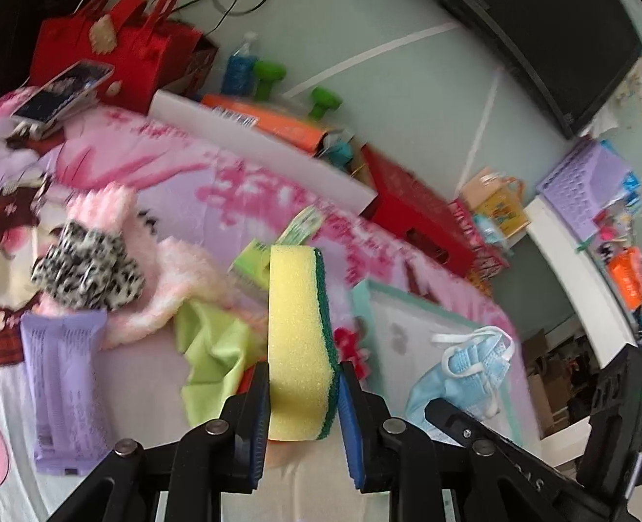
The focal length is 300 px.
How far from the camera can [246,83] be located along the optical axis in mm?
586

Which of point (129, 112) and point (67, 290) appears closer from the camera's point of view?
point (67, 290)

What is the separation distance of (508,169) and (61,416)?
1090mm

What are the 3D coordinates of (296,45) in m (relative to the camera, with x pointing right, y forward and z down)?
(-0.048, 0.577, -0.516)

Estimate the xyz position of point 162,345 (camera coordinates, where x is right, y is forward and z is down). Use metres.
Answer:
(-0.112, 0.186, 0.058)

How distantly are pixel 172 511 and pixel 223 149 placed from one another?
0.473 meters

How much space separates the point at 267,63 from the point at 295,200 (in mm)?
383

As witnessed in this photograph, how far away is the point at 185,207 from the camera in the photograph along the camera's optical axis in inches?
11.37

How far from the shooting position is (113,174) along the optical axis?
0.257m

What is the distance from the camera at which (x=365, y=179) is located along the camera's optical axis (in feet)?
1.904

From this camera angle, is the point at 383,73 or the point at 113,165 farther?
the point at 383,73

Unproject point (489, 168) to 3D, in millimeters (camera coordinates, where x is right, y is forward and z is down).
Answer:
(518, 788, -295)

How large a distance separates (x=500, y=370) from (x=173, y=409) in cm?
21.5

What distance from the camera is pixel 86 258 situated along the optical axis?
0.146 meters

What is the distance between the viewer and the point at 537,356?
1.384 metres

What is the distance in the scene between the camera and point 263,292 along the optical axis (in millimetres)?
265

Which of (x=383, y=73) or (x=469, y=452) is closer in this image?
(x=469, y=452)

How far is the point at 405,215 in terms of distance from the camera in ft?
1.990

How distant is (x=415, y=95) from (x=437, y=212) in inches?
12.39

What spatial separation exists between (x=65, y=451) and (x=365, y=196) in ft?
1.715

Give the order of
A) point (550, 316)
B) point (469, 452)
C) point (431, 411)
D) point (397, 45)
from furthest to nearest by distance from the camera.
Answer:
point (550, 316) > point (397, 45) > point (431, 411) > point (469, 452)

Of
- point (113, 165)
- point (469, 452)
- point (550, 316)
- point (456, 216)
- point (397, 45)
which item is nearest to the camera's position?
point (469, 452)

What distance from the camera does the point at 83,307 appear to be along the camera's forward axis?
0.146 metres
